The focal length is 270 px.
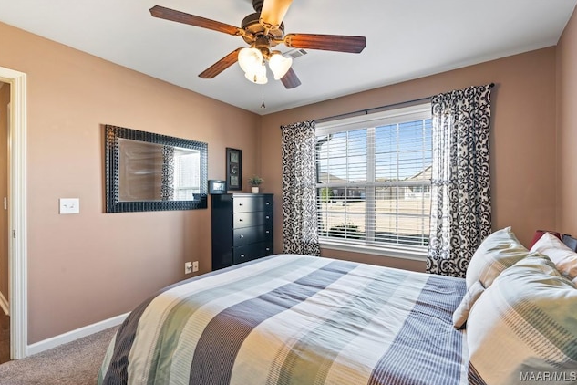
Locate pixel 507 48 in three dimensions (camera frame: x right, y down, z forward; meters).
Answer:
(1.92, -1.26, 2.39)

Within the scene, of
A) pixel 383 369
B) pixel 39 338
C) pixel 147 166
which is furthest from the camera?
pixel 147 166

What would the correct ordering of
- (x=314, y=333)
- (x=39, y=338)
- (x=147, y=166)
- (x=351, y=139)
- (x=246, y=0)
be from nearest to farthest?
(x=314, y=333) → (x=246, y=0) → (x=39, y=338) → (x=147, y=166) → (x=351, y=139)

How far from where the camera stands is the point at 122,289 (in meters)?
2.68

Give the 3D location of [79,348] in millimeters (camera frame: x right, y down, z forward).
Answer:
(-1711, 1280, 2210)

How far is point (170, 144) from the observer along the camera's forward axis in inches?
121

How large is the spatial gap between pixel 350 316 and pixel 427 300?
0.50 meters

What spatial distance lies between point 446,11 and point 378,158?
64.0 inches

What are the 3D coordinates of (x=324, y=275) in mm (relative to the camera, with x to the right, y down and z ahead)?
(247, 581, 1890)

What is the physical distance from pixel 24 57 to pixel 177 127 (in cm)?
133

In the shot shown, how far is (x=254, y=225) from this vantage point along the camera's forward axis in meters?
3.60

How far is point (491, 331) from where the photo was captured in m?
0.85

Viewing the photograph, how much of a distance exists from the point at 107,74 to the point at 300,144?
89.1 inches

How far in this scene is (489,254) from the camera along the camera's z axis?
1465mm

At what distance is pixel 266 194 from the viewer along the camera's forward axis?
3.80m

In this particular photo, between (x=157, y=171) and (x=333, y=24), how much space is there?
2.26m

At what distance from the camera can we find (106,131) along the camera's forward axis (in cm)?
255

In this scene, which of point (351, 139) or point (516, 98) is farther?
point (351, 139)

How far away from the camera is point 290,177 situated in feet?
12.4

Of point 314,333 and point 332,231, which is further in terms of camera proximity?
point 332,231

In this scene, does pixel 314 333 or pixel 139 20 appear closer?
pixel 314 333

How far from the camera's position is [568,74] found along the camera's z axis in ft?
6.65

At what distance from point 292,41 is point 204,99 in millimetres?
2126
